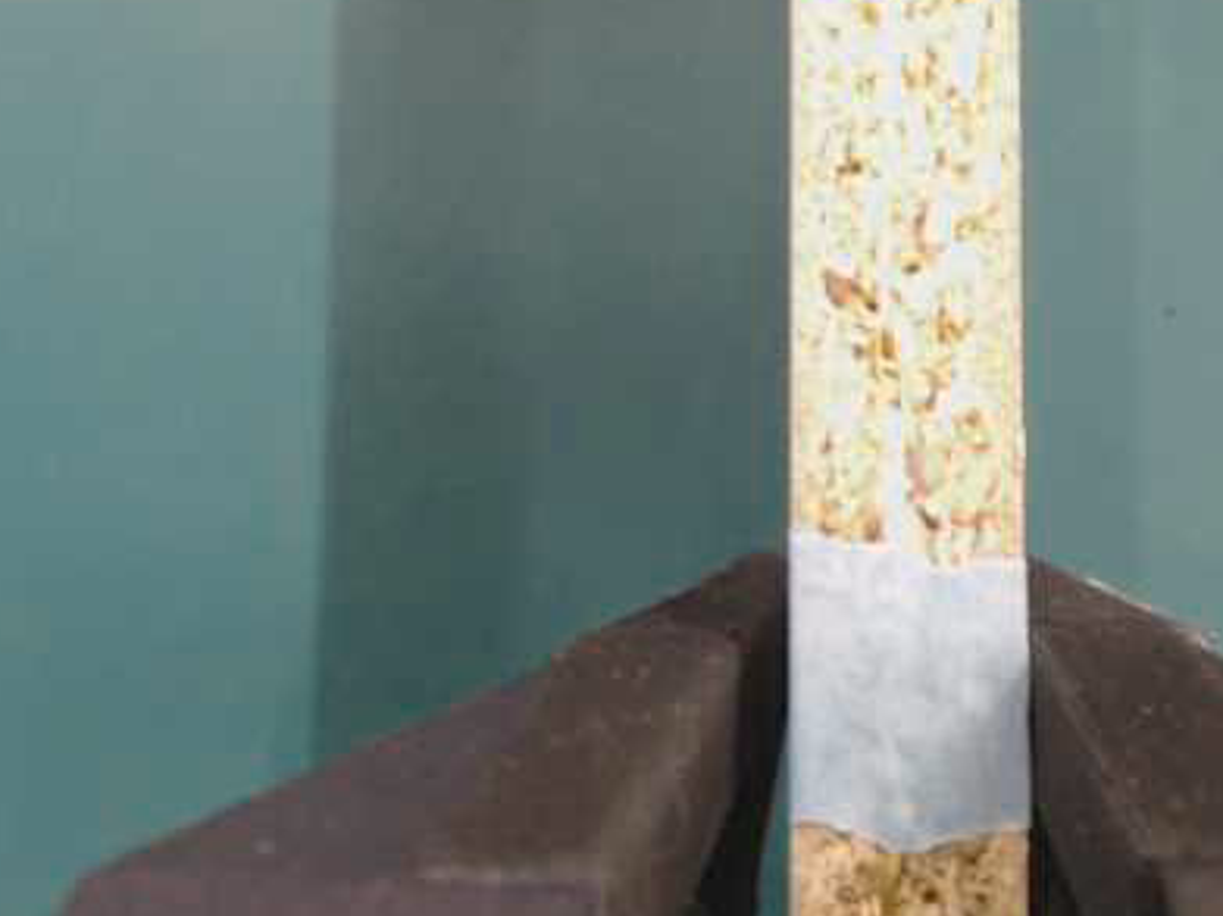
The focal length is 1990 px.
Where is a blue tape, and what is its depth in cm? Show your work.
Location: (908, 692)
Edges: (907, 551), (907, 848)
Size in pixels = 848 - 551 = 297 px
True size ≈ 2.3 cm
Depth = focal length × true size / size in pixels = 1990 × 2.3 / 297 = 15.4 cm
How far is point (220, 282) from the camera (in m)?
0.186
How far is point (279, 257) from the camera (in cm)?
18.7
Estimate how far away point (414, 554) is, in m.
0.184
